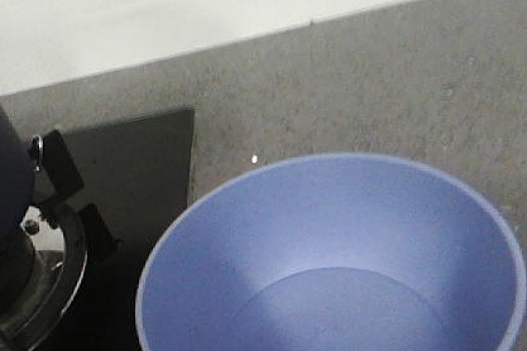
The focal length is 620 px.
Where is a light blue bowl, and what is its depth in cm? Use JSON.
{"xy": [369, 261], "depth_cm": 31.1}
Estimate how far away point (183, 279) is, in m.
0.297
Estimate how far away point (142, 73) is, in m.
0.568
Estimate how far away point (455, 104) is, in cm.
41.4
